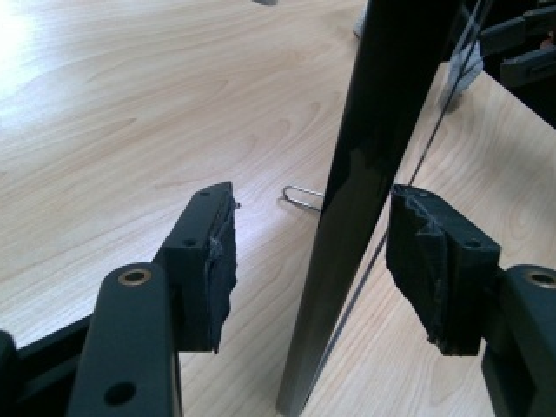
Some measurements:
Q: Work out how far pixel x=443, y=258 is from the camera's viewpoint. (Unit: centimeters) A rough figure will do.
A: approx. 8 centimeters
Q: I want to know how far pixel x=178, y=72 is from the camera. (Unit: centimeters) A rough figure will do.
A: approx. 32 centimeters
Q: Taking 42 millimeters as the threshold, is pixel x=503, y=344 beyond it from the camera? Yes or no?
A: yes
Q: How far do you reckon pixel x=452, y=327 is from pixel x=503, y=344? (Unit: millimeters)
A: approx. 10 millimeters
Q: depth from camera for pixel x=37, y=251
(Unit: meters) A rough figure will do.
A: approx. 0.21 meters
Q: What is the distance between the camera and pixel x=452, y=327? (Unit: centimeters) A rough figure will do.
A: approx. 8 centimeters
